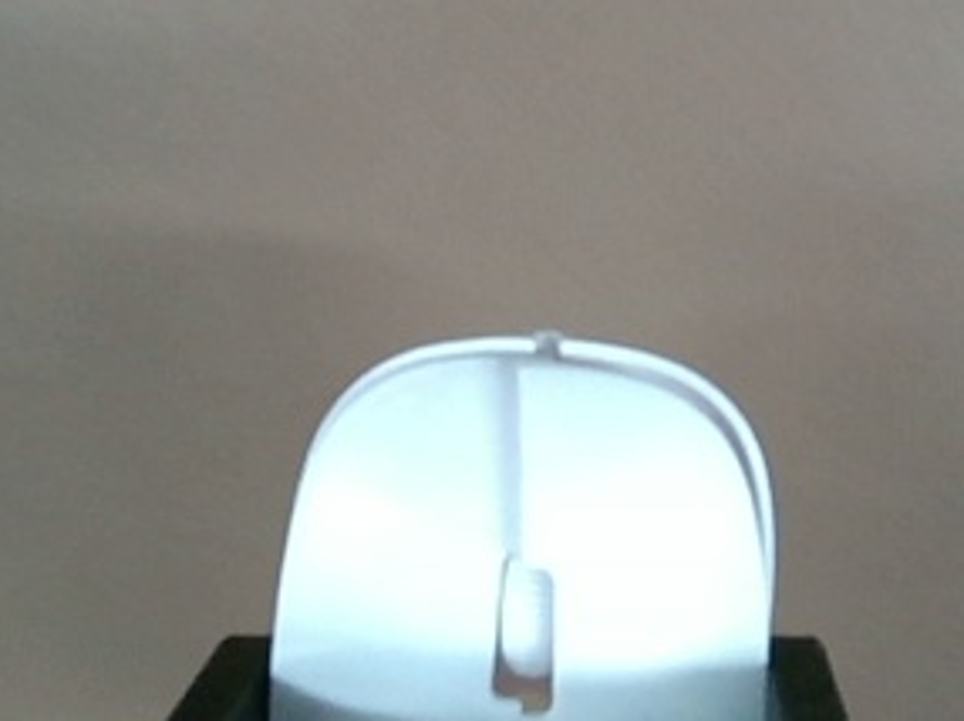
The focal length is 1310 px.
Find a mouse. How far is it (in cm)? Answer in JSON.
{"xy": [517, 662], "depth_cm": 13.9}
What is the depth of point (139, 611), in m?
0.289
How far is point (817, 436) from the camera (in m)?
0.286
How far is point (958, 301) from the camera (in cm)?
28.2
